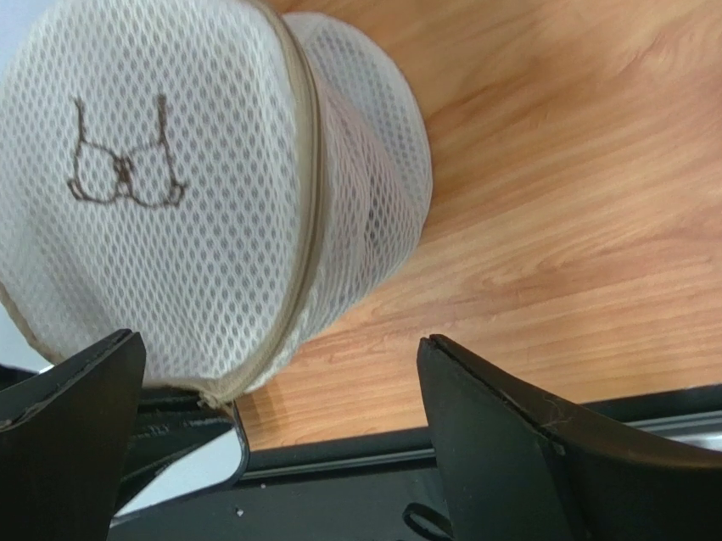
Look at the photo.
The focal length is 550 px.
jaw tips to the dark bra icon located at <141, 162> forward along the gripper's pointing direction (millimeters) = 62
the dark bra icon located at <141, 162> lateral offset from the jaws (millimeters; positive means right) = -45
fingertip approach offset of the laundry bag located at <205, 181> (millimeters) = 51
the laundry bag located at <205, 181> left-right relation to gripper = left
